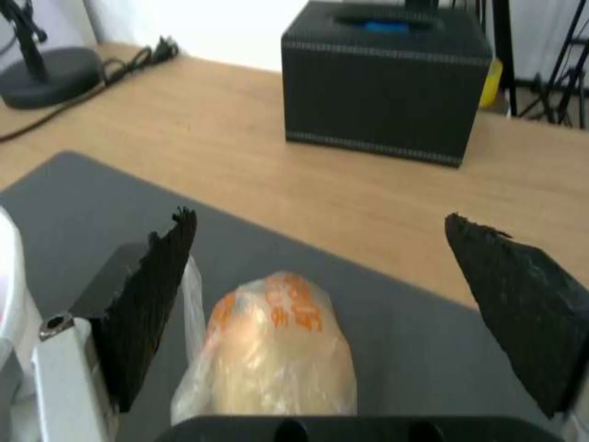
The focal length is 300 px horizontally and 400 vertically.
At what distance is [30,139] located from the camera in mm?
399

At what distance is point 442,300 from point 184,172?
273 mm

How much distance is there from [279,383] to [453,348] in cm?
12.7

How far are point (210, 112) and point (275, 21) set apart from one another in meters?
0.16

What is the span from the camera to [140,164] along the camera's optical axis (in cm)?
34.8

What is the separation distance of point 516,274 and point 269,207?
0.23 metres

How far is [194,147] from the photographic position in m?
0.36

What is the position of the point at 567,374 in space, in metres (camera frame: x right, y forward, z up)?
(0.066, 0.072, -0.028)

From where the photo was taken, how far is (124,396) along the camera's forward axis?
3.17 inches

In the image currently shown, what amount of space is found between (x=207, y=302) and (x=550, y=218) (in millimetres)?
309

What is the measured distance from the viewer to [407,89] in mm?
304

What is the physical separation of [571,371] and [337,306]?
0.482 feet

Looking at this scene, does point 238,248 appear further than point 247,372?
Yes

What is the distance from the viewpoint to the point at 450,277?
0.24 meters

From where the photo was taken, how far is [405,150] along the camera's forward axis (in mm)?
334

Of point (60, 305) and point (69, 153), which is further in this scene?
point (69, 153)

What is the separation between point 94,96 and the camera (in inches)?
18.36

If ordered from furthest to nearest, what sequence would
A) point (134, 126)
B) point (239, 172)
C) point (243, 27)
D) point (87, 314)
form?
point (243, 27), point (134, 126), point (239, 172), point (87, 314)

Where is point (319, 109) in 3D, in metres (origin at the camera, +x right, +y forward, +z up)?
(0.028, 0.343, 0.097)

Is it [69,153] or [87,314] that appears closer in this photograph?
[87,314]

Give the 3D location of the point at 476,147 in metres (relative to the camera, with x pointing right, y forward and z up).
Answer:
(0.212, 0.344, 0.065)

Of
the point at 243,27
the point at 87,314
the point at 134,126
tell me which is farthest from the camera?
the point at 243,27

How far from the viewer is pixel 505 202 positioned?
28.8 centimetres
